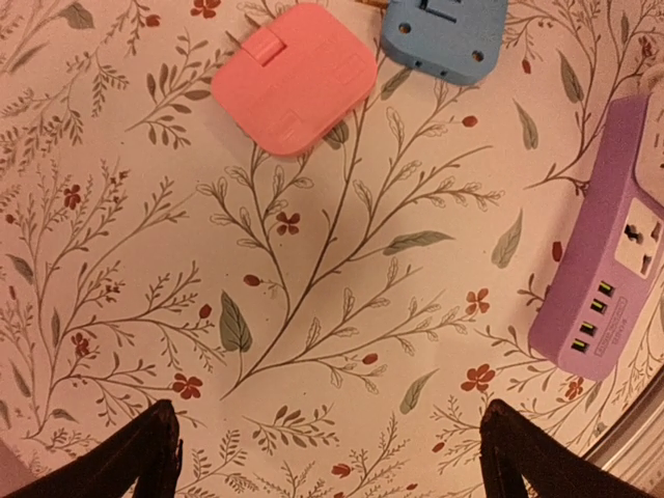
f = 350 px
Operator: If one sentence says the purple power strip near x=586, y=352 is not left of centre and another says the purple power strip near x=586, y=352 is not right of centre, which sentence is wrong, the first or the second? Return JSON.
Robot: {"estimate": "the second"}
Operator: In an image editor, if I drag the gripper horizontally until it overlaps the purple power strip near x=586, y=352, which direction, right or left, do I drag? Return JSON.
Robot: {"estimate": "right"}
